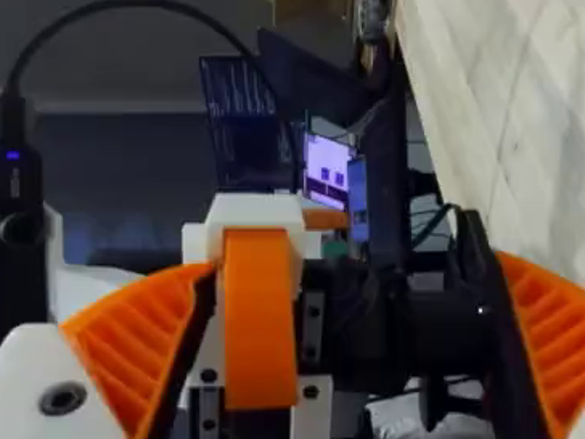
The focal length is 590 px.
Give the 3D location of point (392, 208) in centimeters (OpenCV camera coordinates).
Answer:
(14.1, -1.6, 81.7)

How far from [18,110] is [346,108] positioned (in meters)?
0.74

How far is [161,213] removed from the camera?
3.03 metres

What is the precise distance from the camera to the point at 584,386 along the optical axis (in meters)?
0.14

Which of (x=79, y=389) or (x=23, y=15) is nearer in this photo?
(x=79, y=389)

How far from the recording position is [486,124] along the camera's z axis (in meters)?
0.45

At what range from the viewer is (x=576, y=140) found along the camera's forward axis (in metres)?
0.30

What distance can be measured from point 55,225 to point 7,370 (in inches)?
7.06

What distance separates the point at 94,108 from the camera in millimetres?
3439

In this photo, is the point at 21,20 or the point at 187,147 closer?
the point at 21,20

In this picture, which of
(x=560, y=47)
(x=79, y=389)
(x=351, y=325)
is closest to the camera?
(x=79, y=389)

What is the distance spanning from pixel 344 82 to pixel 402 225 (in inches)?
10.42

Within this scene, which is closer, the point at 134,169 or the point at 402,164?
the point at 402,164

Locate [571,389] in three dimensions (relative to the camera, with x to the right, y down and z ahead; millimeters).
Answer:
(71, 44, 145)

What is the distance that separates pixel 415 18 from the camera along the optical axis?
69.7 centimetres

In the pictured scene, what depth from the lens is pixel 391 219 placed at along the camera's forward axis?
82.8cm

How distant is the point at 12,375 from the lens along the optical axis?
0.491 ft

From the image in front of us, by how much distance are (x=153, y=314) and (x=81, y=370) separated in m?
0.03

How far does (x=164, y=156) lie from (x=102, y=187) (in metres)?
0.37

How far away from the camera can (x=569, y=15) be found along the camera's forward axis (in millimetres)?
309

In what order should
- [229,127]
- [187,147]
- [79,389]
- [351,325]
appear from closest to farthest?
[79,389] → [351,325] → [229,127] → [187,147]

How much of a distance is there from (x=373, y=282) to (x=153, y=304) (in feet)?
0.73

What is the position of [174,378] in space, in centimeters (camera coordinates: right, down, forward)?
(-3.3, 4.5, 16.7)
